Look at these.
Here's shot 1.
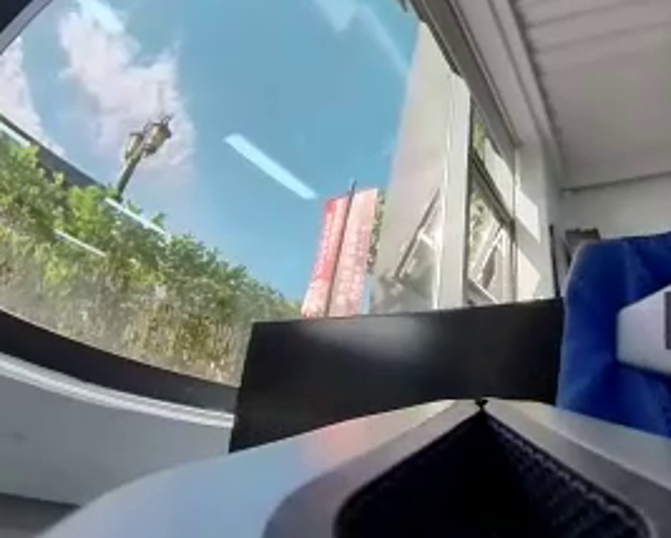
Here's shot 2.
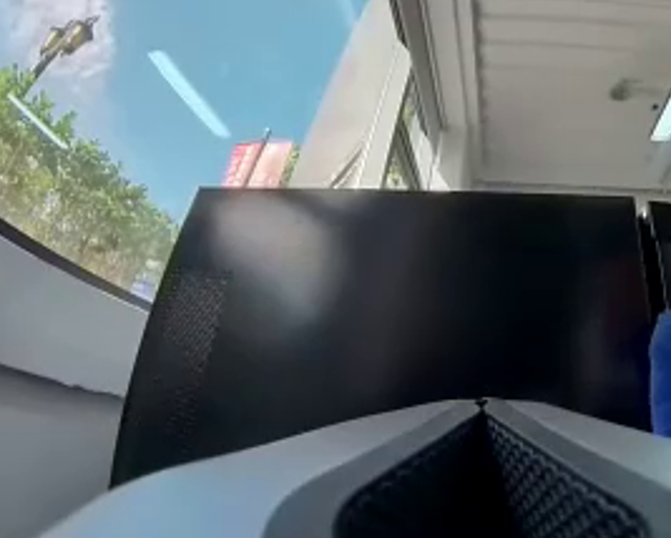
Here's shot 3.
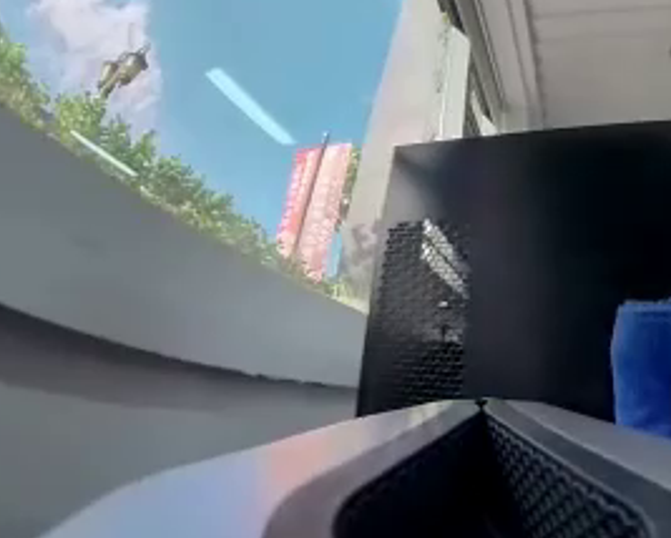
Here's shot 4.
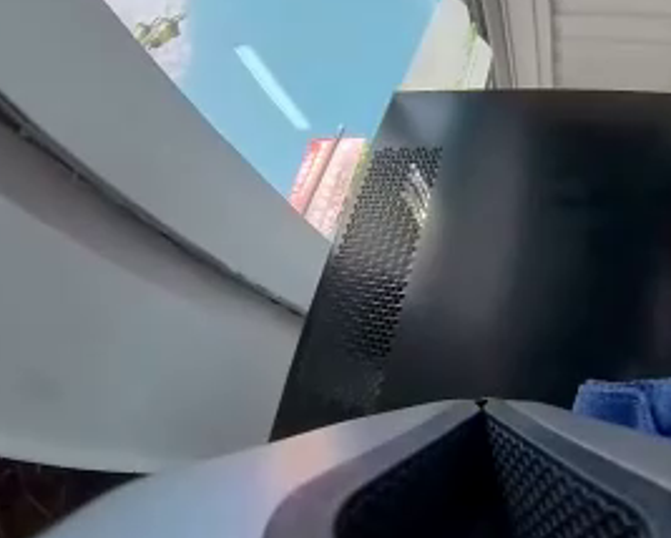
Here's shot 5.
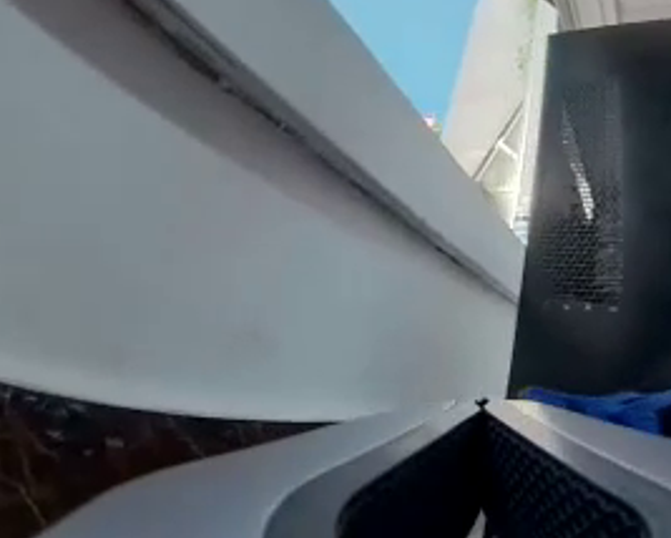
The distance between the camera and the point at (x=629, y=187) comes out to 0.20 m.
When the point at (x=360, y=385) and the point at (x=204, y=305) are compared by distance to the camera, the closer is the point at (x=204, y=305).
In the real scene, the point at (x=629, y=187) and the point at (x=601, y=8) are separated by 2.82 m, point to point.
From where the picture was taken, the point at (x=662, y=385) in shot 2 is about 0.15 m away.
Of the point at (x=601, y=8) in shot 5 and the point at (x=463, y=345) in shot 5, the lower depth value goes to the point at (x=463, y=345) in shot 5.
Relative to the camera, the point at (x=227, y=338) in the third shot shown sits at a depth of 0.32 m.
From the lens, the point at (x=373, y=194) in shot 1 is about 1.47 m away.
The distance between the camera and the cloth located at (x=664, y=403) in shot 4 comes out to 0.12 m.
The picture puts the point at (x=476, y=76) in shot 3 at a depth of 2.11 m.
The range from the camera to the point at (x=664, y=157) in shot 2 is 2.58 m.
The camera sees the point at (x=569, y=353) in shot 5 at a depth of 0.21 m.
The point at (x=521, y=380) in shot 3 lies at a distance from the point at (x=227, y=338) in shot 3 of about 0.22 m.
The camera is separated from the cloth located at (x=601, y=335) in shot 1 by 0.14 m.
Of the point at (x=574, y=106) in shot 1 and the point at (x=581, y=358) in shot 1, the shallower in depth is the point at (x=581, y=358) in shot 1.
